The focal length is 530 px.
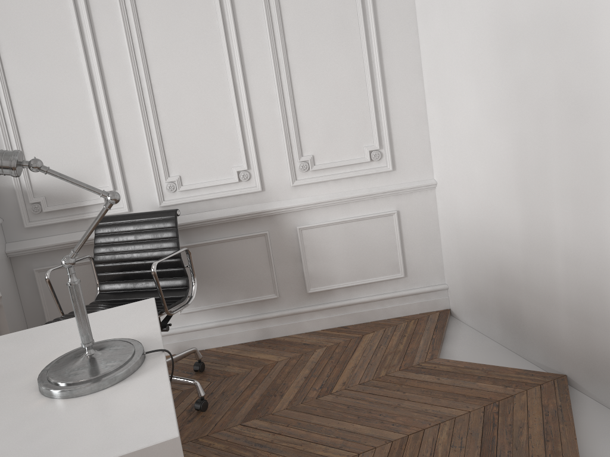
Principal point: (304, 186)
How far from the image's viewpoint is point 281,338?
3117 mm

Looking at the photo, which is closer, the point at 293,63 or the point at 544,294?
the point at 544,294

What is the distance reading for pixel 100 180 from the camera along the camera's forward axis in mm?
2945

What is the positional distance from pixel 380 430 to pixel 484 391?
20.1 inches

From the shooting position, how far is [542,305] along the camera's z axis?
7.87 ft

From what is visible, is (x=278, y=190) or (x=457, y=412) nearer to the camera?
(x=457, y=412)

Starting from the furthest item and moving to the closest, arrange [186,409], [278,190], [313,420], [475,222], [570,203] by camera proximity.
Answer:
[278,190]
[475,222]
[186,409]
[313,420]
[570,203]

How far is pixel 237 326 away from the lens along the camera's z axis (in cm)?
312

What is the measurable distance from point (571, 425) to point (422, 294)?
3.97 ft

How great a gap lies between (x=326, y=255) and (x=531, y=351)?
118cm

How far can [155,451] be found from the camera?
1057mm

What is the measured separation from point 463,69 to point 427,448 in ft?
5.64

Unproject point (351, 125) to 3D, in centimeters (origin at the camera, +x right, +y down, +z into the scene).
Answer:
(26, -34, 298)

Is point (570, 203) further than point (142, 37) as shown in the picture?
No

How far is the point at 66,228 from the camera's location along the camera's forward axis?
117 inches

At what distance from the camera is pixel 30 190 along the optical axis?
292 centimetres

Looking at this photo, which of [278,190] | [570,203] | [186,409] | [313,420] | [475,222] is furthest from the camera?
[278,190]

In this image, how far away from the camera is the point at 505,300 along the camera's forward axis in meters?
2.65

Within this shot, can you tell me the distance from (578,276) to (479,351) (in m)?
0.77

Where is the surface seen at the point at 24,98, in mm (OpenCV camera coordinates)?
(-1517, -473, 2851)

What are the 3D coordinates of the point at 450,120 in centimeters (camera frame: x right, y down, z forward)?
(77, -35, 280)

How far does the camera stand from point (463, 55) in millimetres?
2583

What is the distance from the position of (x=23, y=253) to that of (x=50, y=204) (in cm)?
31
